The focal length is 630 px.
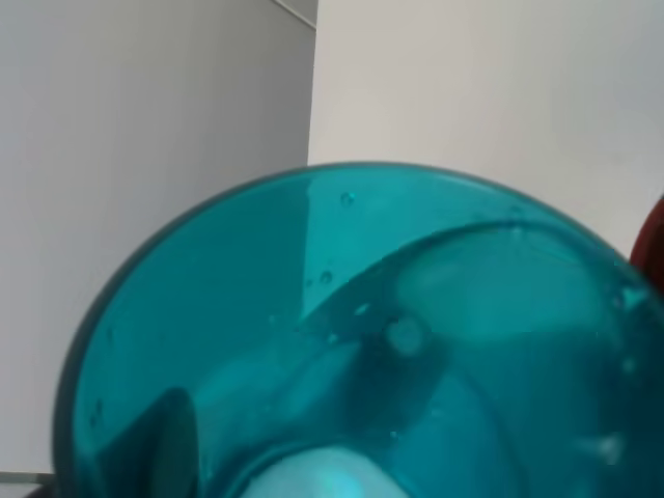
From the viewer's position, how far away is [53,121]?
0.35m

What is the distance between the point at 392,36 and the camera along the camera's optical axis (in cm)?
36.1

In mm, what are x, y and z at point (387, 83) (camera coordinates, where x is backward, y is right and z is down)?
(-355, 32, -91)

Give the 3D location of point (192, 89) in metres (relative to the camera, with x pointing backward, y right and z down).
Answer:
(-0.417, -0.091, -0.103)

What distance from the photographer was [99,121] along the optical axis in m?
0.37

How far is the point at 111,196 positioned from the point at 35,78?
77 mm

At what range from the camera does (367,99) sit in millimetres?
362

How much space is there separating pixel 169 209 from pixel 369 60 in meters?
0.16

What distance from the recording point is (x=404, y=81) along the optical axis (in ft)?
1.14

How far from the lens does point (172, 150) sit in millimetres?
410

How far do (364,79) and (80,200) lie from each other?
0.589ft

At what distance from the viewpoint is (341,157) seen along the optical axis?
14.41 inches

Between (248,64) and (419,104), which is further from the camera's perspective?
(248,64)

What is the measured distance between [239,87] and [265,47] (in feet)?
0.13

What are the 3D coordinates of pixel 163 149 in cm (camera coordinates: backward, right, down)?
(-40.5, -10.7, -6.1)

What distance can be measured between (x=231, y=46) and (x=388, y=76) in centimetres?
13.5

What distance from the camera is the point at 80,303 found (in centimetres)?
37.3

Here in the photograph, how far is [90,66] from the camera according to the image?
368 mm

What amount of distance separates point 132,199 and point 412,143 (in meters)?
0.18
